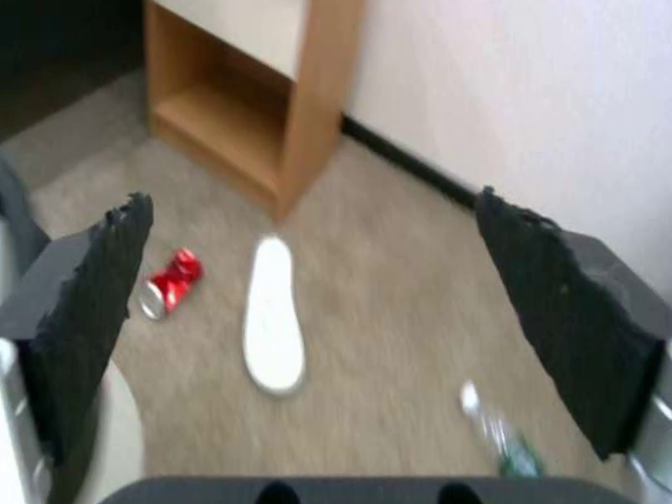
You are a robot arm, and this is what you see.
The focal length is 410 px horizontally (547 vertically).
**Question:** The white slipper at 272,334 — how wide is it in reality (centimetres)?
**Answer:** ~9.9 centimetres

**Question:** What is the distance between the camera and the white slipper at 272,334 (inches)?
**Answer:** ~28.9 inches

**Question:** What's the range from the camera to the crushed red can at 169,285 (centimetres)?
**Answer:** ~75.0 centimetres

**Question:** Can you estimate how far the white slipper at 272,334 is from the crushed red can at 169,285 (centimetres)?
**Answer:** ~20.1 centimetres

